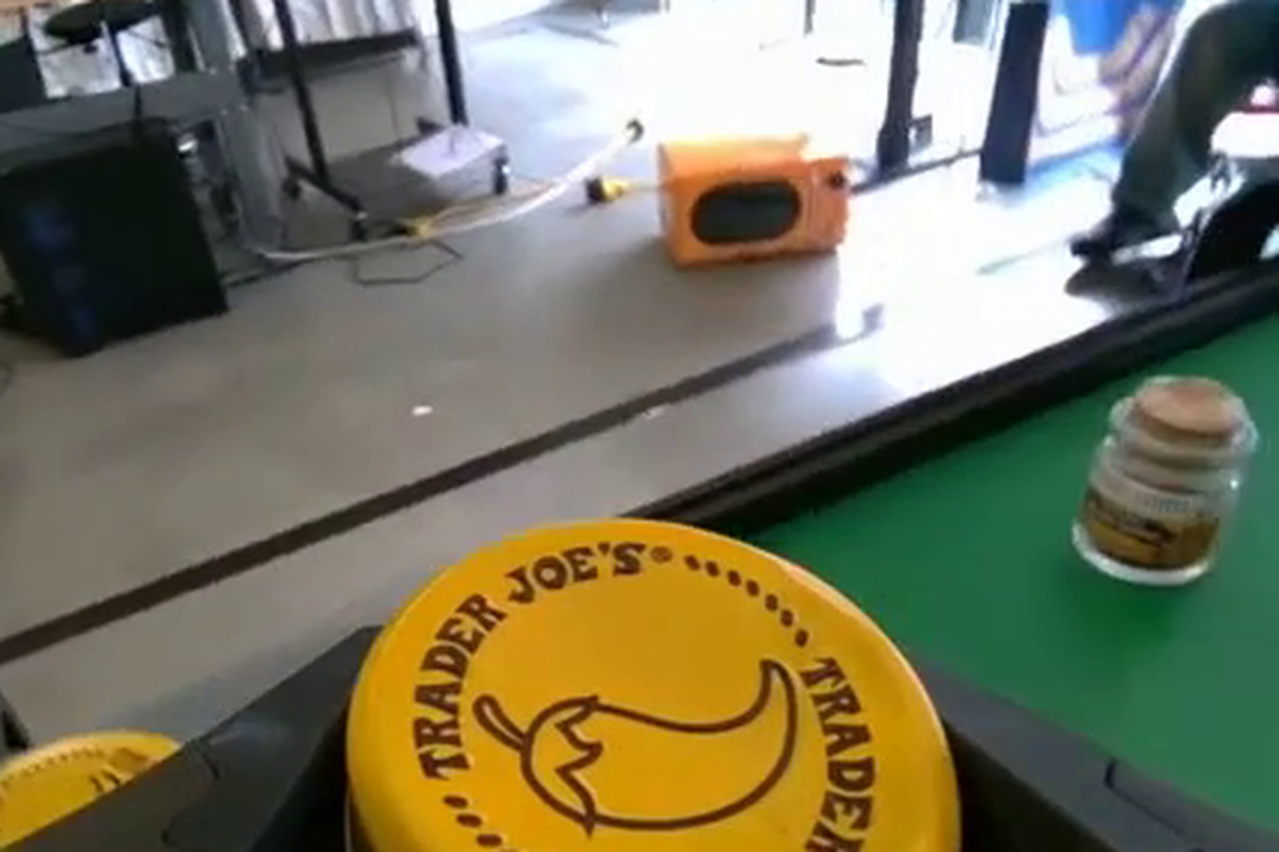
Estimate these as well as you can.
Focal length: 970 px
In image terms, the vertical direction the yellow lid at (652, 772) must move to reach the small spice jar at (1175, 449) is up.
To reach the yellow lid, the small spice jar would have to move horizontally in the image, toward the left.
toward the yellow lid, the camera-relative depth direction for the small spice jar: closer
